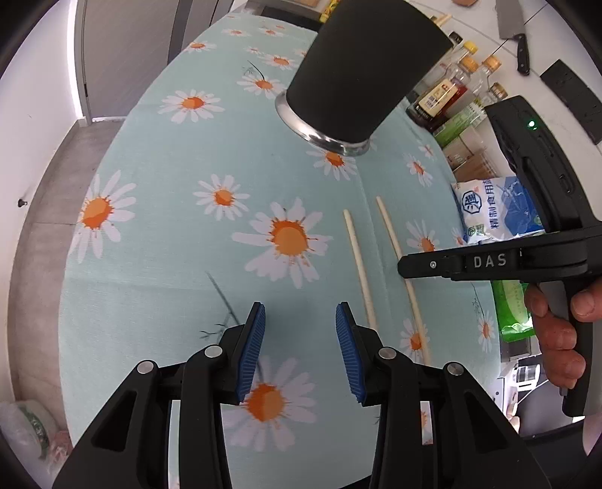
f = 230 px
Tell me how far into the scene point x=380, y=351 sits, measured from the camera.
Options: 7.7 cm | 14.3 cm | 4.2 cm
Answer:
7.7 cm
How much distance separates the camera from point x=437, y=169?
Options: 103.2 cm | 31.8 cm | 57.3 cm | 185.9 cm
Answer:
31.8 cm
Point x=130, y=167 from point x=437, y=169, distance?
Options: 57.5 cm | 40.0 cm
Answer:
40.0 cm
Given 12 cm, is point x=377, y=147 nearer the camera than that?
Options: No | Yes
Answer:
No
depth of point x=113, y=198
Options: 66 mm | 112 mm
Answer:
112 mm
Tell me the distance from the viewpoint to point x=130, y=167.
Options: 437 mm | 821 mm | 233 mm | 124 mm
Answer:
124 mm
